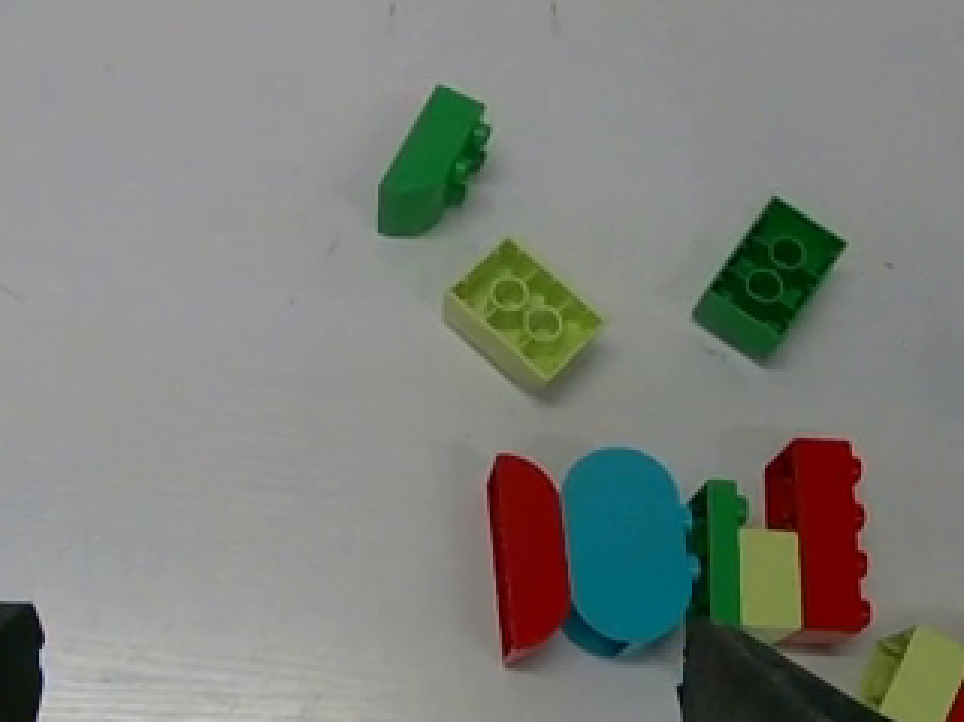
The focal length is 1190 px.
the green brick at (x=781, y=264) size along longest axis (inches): 2.1
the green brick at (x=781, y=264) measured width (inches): 1.2
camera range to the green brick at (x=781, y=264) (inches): 16.2
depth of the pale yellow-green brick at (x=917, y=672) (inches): 14.3
